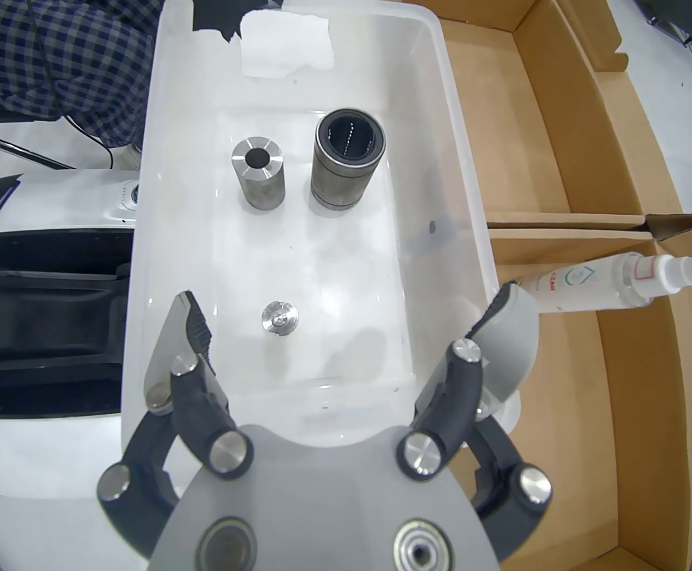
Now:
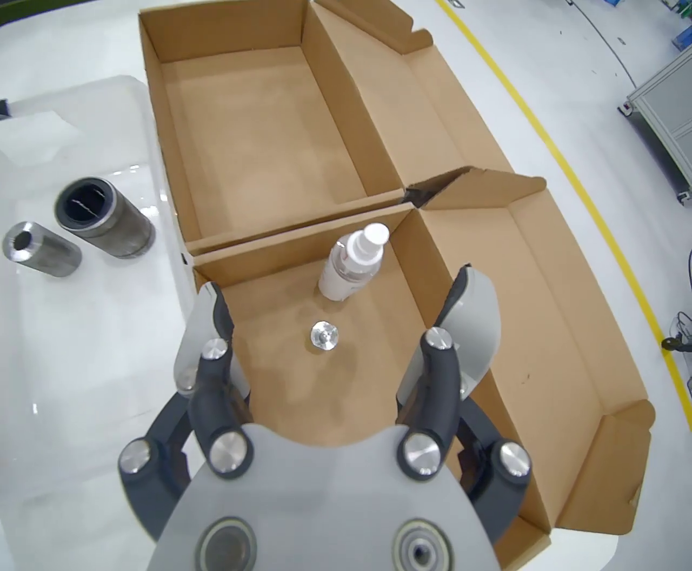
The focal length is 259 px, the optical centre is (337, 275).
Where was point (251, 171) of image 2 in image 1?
hidden
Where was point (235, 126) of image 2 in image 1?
hidden
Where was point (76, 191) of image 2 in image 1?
[338, 120]
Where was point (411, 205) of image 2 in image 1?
[650, 236]
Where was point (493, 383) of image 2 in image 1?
[684, 438]
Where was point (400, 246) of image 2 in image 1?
hidden
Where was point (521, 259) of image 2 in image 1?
out of view
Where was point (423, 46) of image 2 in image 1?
[616, 69]
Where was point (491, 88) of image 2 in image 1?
hidden
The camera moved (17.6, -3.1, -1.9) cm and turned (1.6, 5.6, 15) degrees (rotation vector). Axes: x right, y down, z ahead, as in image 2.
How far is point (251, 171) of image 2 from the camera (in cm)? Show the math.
Same point in image 1: hidden, so can't triangulate
Estimated depth ~ 30.9 cm
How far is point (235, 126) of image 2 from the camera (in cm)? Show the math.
Same point in image 1: hidden, so can't triangulate
Estimated depth ~ 32.2 cm
